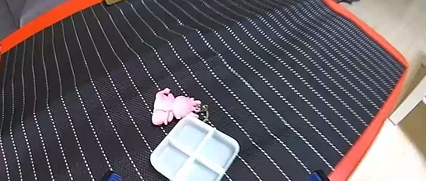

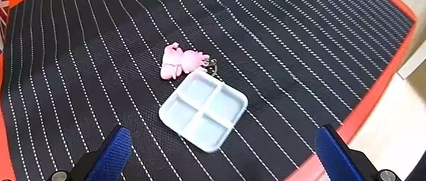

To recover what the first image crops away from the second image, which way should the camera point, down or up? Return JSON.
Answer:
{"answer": "down"}
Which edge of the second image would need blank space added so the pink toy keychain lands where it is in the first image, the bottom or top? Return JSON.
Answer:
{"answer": "top"}
